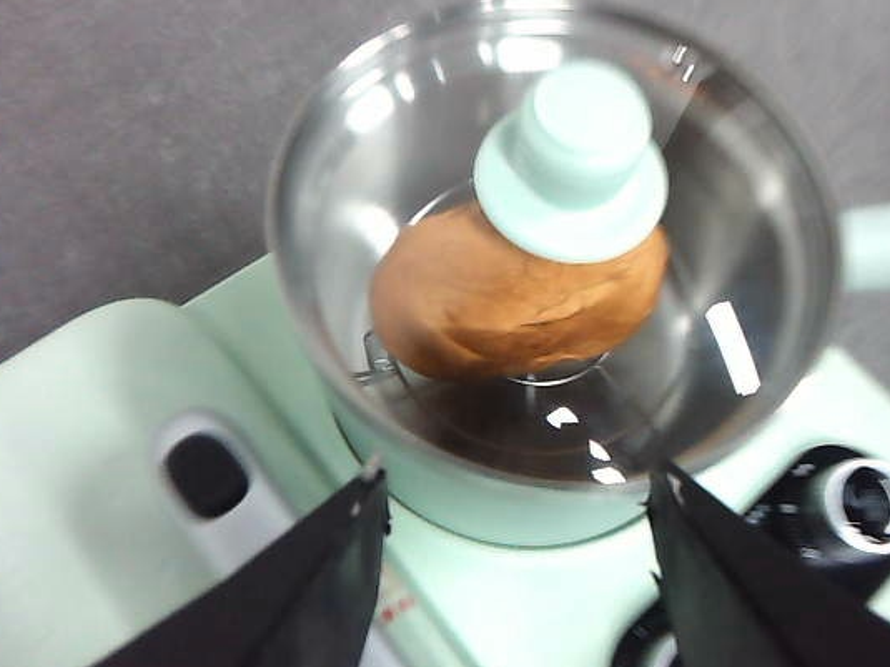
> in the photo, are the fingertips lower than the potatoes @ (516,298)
Yes.
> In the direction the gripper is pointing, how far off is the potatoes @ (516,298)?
7.8 centimetres from the fingertips.
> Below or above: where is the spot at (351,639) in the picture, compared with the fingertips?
The spot at (351,639) appears below the fingertips in the picture.
